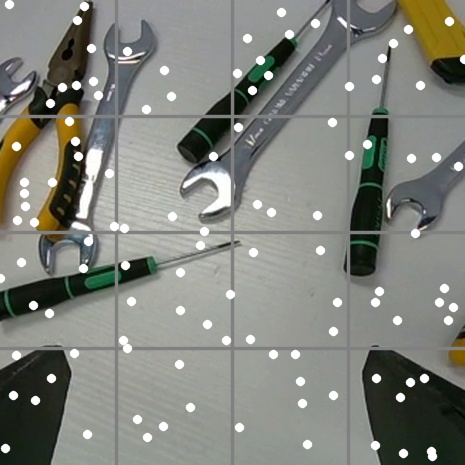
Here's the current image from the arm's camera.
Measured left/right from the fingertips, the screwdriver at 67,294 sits 8.1 centimetres to the left.
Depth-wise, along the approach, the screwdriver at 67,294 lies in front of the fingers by 11.7 centimetres.
